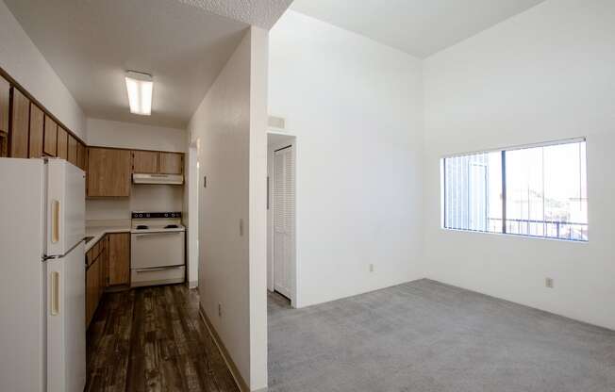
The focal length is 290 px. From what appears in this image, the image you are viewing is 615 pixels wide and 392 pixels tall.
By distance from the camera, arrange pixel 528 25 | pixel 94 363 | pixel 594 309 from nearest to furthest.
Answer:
pixel 94 363 < pixel 594 309 < pixel 528 25

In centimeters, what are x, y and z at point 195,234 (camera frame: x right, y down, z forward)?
(-176, 60, 457)

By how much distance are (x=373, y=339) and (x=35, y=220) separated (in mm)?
2771

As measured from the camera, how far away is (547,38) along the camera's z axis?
364 cm

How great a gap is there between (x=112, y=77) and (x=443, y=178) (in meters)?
4.80

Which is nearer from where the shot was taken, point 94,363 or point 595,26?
point 94,363

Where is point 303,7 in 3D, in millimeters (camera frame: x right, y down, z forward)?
(-54, -2414, 3697)

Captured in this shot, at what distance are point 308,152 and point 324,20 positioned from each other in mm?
1853

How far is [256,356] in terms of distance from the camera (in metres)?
2.02

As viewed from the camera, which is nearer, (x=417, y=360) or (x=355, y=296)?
(x=417, y=360)

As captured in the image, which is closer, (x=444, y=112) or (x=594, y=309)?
(x=594, y=309)

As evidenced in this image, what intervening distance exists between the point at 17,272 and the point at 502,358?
3448mm

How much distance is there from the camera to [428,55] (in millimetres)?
5039

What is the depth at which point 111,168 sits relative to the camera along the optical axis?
459 centimetres

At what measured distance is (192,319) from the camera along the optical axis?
133 inches

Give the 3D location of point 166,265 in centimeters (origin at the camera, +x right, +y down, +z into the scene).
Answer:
(-224, 110, 461)

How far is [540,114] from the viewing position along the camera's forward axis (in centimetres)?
368

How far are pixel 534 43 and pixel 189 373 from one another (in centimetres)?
537

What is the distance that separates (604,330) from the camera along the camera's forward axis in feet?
10.1

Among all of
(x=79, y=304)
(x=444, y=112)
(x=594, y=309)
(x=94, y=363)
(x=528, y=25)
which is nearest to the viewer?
(x=79, y=304)

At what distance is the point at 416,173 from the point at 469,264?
166cm

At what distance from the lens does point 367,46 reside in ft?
14.6

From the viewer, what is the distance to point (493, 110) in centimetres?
416
